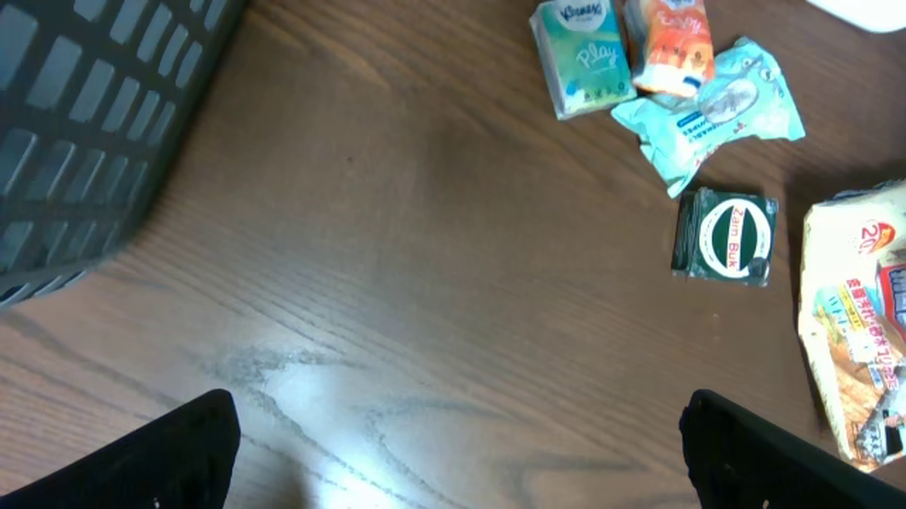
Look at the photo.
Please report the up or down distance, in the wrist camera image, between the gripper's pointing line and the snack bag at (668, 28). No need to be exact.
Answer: 74 millimeters up
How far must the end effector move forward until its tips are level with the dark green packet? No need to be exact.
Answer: 230 millimeters
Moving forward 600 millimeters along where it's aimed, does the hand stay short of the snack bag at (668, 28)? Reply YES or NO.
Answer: NO
